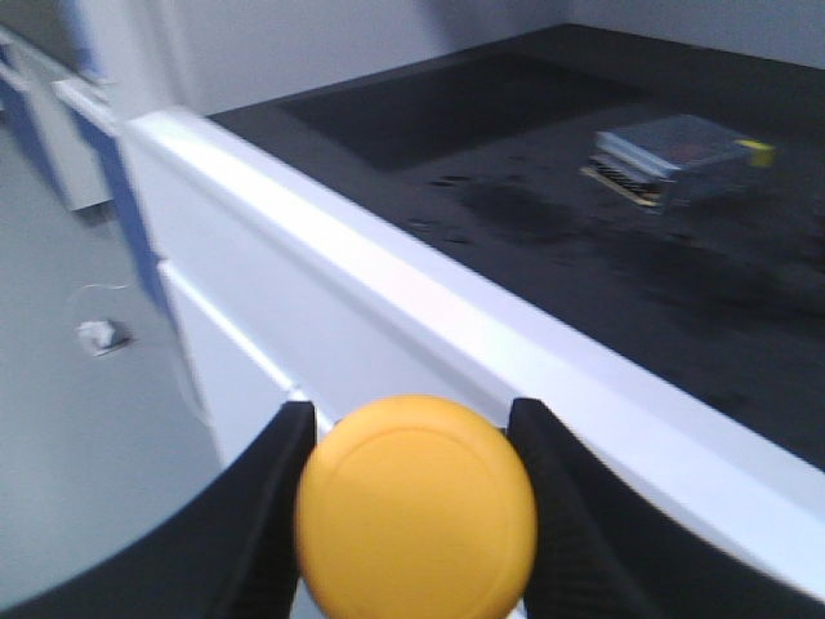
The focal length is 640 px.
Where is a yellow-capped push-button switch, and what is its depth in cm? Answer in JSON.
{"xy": [417, 508], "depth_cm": 9.3}
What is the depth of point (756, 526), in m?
0.264
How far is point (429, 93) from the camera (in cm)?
83.4
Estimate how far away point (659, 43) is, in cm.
100.1
